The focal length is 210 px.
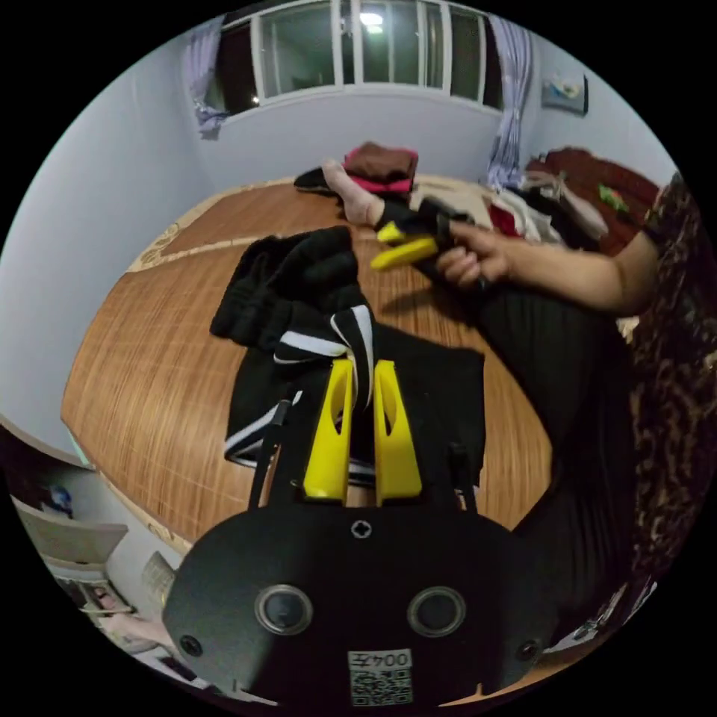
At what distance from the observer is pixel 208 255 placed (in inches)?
24.11

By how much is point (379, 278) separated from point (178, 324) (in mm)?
583

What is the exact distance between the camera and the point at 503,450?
32.0cm

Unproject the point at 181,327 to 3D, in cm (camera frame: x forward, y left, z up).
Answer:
(45.5, 50.2, 10.8)

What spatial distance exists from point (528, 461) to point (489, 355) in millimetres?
238

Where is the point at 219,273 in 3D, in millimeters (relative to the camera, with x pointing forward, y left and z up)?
(549, 455, 297)

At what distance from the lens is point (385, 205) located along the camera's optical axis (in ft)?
1.774

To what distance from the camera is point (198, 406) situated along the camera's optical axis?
1.170 feet

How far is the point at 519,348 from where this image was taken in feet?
1.167

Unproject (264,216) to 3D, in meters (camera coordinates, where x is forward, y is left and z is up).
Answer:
(0.732, 0.422, 0.660)

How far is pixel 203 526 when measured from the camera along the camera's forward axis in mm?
244

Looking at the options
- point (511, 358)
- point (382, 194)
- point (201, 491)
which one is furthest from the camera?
point (382, 194)

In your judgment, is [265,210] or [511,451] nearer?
[511,451]

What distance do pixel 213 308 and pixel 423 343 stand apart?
21.47 inches

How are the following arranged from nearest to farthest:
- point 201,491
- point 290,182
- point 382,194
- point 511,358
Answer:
point 201,491, point 511,358, point 382,194, point 290,182

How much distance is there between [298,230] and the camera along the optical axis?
64.3 cm

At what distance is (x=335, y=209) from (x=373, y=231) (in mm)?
263

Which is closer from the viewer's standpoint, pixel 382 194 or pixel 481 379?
pixel 481 379

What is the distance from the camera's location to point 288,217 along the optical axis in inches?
27.71

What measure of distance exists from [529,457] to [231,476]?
55.7 centimetres

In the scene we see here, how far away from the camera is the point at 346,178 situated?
57.1cm

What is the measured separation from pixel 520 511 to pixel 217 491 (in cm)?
55.1

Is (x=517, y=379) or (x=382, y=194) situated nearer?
(x=517, y=379)
